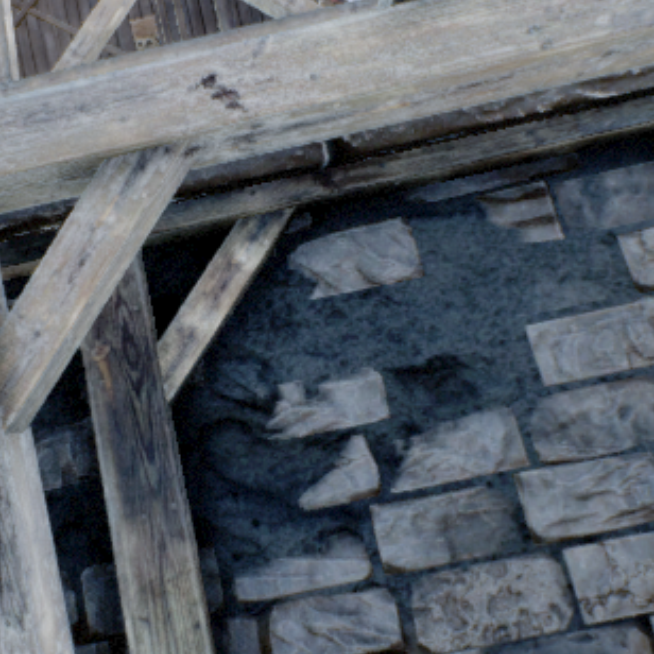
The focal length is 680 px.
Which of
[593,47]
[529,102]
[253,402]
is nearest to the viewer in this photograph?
[593,47]

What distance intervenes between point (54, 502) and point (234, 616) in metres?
0.74

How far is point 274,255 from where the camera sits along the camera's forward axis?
8.35ft

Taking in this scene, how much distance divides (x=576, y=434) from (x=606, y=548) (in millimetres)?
376

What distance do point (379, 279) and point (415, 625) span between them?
1.19m

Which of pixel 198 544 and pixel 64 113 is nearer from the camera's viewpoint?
pixel 64 113

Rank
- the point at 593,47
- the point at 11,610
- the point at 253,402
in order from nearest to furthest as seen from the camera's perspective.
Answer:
the point at 11,610, the point at 593,47, the point at 253,402

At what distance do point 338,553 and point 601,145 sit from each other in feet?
5.81

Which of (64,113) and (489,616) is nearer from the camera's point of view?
(64,113)

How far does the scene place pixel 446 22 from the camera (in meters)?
1.75

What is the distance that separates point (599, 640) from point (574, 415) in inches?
28.2

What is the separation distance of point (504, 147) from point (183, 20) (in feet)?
23.3

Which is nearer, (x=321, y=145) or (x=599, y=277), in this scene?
(x=321, y=145)

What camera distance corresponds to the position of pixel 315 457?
2.35 m

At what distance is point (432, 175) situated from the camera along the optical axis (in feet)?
8.49

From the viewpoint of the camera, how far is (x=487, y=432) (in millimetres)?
2424

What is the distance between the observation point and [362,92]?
1705 mm

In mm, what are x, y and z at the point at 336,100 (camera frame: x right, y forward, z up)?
(9, 1705, 543)

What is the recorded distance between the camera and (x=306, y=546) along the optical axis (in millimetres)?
2268

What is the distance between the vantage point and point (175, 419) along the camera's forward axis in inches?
92.4

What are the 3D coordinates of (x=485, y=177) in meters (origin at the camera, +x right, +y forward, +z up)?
(0.56, 2.69, 0.55)

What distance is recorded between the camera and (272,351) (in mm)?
2444

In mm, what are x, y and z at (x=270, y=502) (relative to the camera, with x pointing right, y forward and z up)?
(-203, 2298, -604)
